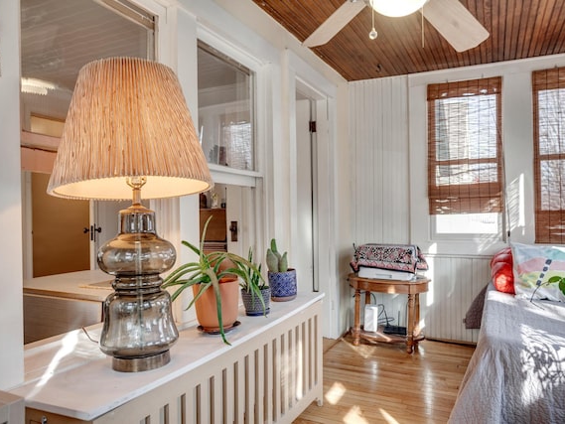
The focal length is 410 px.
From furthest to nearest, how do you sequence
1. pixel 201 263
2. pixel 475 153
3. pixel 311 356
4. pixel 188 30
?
pixel 475 153
pixel 311 356
pixel 188 30
pixel 201 263

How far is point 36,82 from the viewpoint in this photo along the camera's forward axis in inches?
53.8

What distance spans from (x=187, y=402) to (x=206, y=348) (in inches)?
7.2

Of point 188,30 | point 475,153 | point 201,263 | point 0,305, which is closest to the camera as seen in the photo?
point 0,305

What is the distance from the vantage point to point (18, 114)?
114 cm

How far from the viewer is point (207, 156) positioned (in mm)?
2073

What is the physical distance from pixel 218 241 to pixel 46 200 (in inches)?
35.8

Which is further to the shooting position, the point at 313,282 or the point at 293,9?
the point at 313,282

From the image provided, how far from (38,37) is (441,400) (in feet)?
8.92

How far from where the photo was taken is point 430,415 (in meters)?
2.28

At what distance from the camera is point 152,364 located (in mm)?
1222

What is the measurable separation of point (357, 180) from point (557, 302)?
191 centimetres

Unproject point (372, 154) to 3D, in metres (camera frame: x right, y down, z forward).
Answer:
(0.85, -0.54, 3.82)

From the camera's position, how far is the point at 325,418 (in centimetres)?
228

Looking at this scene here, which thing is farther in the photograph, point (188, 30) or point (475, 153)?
point (475, 153)

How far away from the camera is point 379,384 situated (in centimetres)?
268

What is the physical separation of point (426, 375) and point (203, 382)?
77.9 inches

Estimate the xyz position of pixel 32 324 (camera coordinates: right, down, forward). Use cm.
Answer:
(-101, 45, 166)

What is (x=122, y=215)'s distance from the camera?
1.19 meters

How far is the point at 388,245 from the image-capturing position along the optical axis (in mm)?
3398

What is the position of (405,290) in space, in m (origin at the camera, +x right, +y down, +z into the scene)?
(0.97, 0.62, 3.20)

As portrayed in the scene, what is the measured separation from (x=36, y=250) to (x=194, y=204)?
1653 mm

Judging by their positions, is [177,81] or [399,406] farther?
[399,406]
